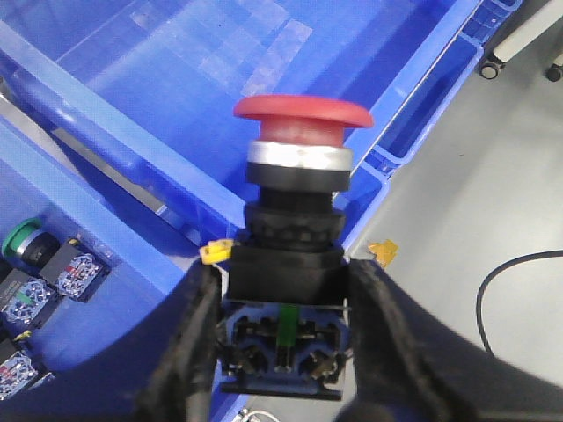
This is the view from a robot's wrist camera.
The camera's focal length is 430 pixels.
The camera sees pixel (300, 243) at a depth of 4 inches.
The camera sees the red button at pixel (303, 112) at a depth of 4 inches.
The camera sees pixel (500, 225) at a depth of 51 inches.
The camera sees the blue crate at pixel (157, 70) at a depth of 18 inches.
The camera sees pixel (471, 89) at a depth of 60 inches.
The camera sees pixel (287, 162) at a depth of 4 inches.
